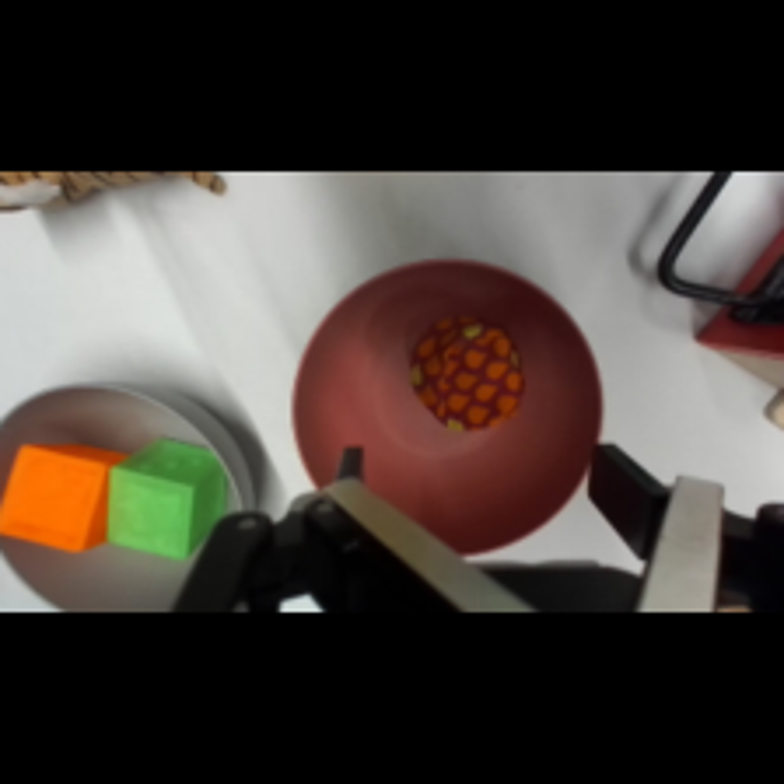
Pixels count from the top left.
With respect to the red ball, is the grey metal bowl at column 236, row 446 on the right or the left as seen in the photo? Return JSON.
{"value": "left"}

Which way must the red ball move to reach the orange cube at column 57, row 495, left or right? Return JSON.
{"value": "left"}

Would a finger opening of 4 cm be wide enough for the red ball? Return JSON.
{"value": false}

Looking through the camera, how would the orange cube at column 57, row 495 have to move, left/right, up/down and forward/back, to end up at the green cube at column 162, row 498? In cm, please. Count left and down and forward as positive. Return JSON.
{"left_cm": -6.1, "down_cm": 0.4, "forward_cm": 0.9}

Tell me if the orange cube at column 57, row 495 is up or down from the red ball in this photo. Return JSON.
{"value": "down"}

